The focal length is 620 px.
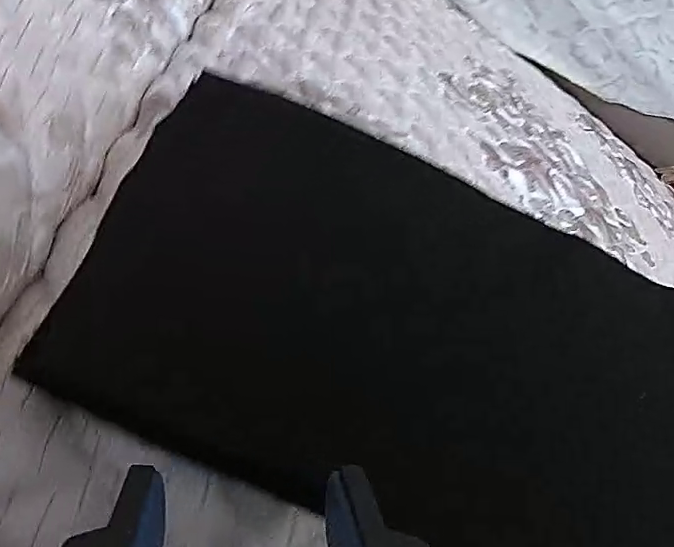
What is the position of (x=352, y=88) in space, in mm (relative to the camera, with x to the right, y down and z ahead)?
(10, -94, 305)

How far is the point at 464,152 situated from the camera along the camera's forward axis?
0.33 meters

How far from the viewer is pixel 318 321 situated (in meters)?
0.18

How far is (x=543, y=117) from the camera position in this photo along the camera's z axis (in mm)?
468

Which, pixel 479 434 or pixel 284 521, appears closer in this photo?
pixel 284 521

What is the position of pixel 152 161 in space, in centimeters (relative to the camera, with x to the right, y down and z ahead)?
(-5.8, -3.7, 19.0)

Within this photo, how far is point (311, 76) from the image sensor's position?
11.57 inches

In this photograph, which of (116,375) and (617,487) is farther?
(617,487)

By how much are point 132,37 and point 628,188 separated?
0.44 m

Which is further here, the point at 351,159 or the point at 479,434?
the point at 351,159

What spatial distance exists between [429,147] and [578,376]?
13.3 cm

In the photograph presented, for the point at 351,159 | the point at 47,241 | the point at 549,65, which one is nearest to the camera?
the point at 47,241

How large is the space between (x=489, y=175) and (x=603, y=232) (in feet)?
0.37

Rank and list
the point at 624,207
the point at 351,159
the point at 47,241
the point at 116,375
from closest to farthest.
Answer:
the point at 116,375 < the point at 47,241 < the point at 351,159 < the point at 624,207

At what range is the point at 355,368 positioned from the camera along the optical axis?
0.17m

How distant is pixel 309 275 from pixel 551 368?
0.361 feet

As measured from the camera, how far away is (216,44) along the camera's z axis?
0.28 metres

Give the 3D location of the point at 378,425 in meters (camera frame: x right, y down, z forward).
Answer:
(0.012, 0.042, 0.166)

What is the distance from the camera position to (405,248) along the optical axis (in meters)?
0.22

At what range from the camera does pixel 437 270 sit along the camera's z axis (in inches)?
8.88

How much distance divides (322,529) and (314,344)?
53 millimetres

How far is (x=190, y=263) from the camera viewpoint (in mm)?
169

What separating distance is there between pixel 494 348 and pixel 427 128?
144mm
